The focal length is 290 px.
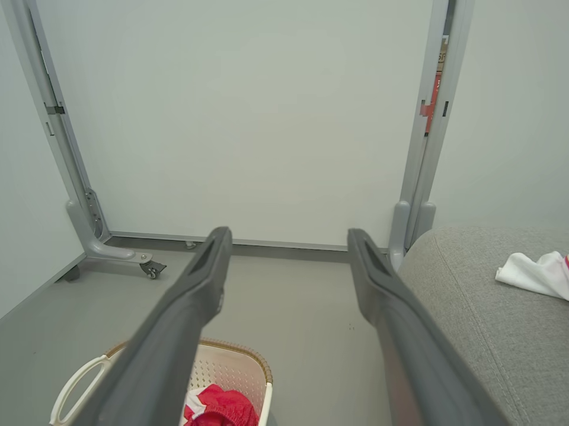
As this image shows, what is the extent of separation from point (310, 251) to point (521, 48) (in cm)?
75.3

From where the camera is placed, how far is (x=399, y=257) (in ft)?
2.705

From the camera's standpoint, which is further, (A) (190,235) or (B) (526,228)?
(A) (190,235)

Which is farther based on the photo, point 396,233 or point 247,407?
point 396,233

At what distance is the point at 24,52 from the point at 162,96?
0.317 meters

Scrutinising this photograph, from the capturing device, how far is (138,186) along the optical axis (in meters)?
0.897

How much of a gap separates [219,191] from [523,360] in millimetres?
761

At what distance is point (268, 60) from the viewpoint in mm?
694

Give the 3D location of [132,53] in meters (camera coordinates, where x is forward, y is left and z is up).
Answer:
(0.722, 0.388, 0.408)

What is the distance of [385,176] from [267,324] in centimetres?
49.3

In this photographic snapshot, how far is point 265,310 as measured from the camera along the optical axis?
0.768 metres

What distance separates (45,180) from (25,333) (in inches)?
15.70

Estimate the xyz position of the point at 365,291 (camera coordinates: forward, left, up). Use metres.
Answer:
(0.087, -0.024, -0.023)

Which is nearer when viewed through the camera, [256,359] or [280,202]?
[256,359]

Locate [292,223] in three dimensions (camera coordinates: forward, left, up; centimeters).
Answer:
(88.7, -2.4, -3.2)

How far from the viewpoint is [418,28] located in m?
0.628

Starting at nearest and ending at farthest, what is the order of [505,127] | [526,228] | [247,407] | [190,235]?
[526,228] → [247,407] → [505,127] → [190,235]

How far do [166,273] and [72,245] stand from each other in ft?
0.910

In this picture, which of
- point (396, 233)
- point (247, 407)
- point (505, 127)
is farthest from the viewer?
point (396, 233)

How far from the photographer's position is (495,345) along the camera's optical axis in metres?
0.286

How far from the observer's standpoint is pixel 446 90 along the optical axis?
0.677 meters

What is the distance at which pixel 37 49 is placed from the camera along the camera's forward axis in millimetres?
708

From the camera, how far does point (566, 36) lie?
0.589m
